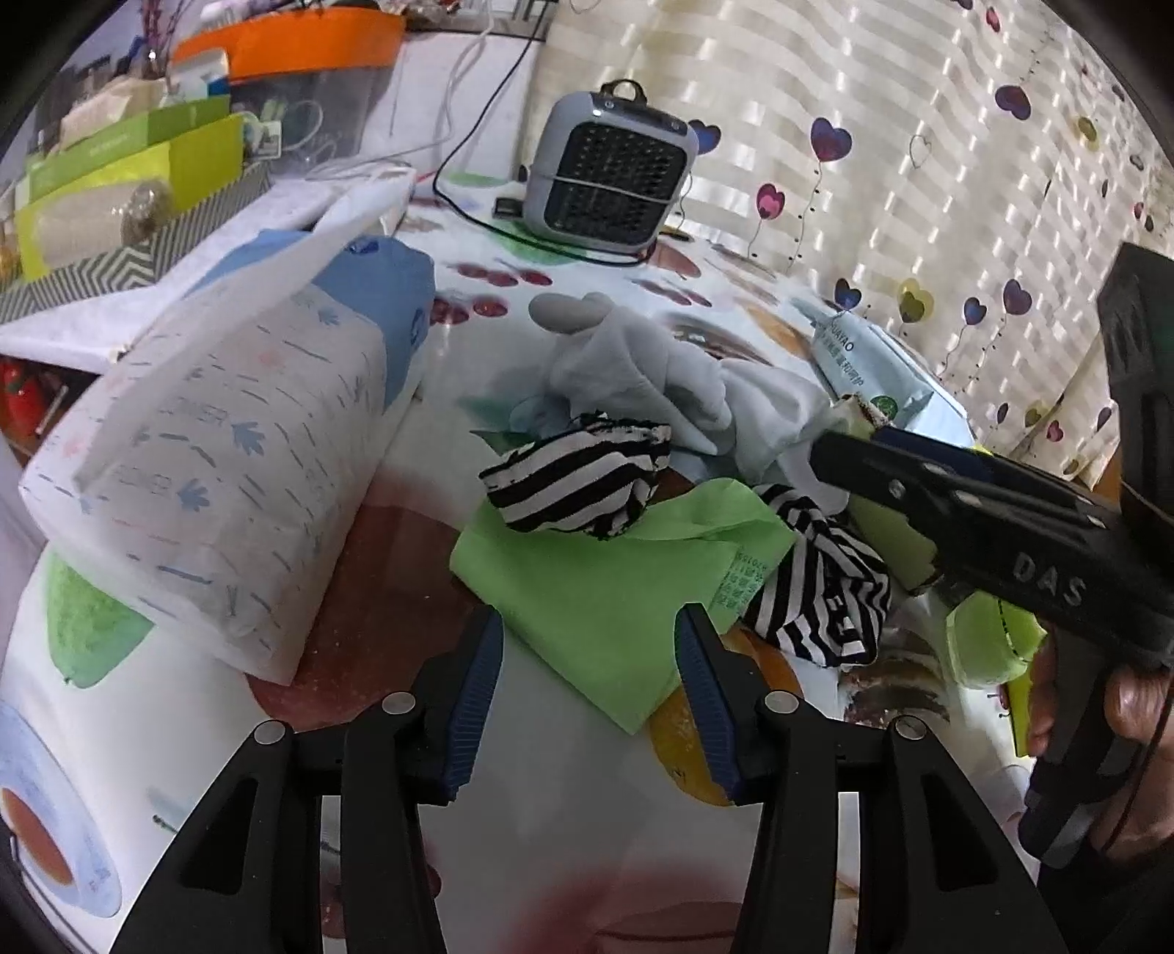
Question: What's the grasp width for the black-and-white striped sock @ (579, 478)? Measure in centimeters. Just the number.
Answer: 3

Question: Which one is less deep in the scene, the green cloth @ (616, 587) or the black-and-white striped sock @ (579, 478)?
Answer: black-and-white striped sock

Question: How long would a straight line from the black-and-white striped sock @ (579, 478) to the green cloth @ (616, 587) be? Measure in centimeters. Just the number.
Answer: 4

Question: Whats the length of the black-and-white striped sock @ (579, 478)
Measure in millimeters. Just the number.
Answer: 49

